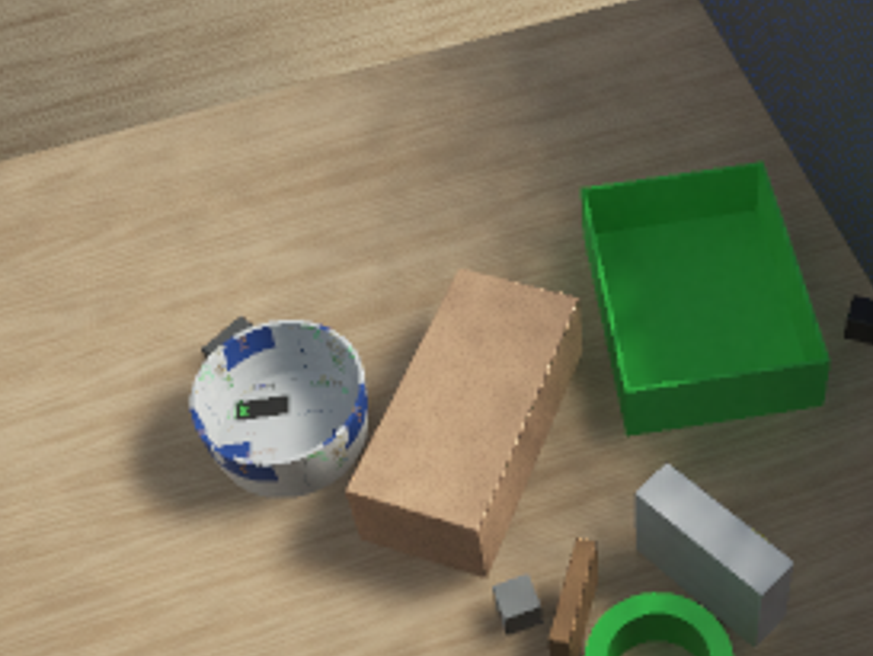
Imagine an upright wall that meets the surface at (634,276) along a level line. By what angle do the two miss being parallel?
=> 90°
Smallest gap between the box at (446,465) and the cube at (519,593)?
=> 2 centimeters
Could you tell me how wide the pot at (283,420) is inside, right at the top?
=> 14 centimeters
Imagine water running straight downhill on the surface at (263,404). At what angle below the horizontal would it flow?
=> 1°
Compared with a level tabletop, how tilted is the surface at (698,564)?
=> 89°
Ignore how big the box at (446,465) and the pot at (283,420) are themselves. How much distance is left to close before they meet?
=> 3 centimeters
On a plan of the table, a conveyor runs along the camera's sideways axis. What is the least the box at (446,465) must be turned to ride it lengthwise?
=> 67°
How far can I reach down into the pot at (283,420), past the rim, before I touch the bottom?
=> 6 centimeters
